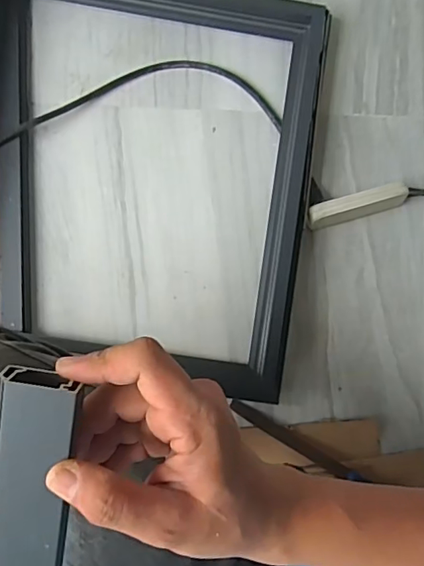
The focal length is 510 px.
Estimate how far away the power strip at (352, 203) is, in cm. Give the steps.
Opposite edges: (308, 219), (409, 191)
Actual size ≈ 15.3 cm
Apparent size = √((409 − 308)² + (219 − 191)²) = 105 px
Distance = focal length × actual size ÷ apparent size = 510 × 15.3 ÷ 105 = 74.3 cm
